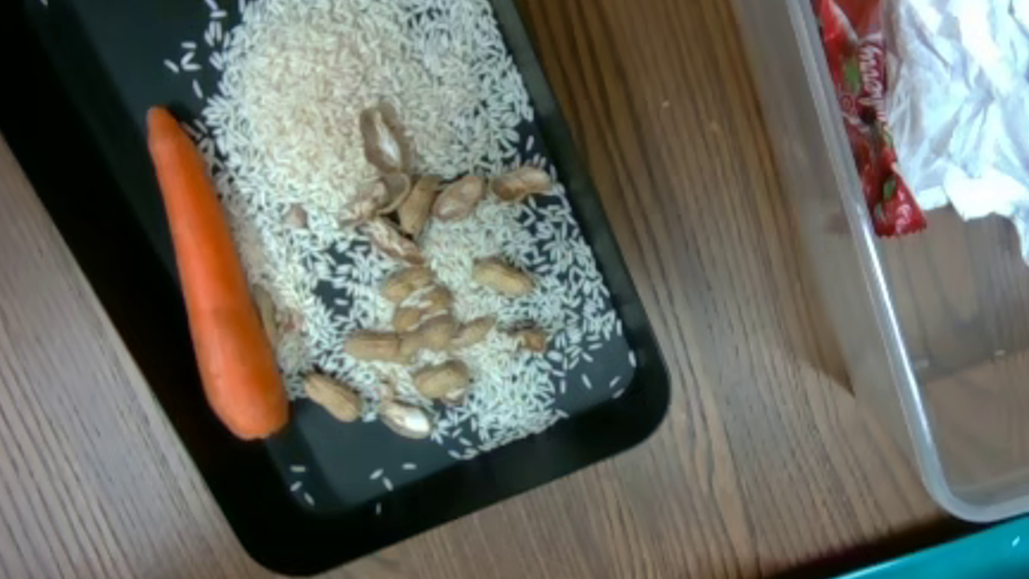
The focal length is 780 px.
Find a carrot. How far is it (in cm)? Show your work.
Position in the image: (241, 384)
Edge pixels: (151, 111), (260, 437)
Size in pixels = √((260 − 151)² + (437 − 111)²) = 344 px
Physical size ≈ 13.4 cm
Depth = focal length × physical size ÷ size in pixels = 780 × 13.4 ÷ 344 = 30.4 cm
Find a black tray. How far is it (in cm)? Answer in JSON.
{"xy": [72, 79], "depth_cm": 29.9}
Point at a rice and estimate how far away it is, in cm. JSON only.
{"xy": [368, 29], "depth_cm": 29.7}
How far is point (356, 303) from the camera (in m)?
0.323
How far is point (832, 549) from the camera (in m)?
0.367
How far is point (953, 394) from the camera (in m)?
0.350
